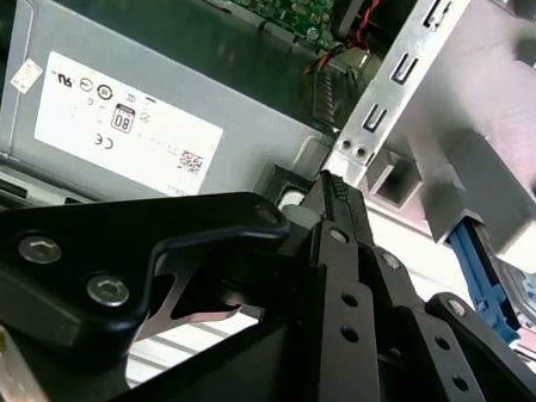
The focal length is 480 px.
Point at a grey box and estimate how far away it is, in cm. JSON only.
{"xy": [129, 29], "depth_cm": 19.9}
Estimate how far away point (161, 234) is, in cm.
9.5
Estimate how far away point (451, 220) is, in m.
0.359
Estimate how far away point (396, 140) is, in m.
0.366
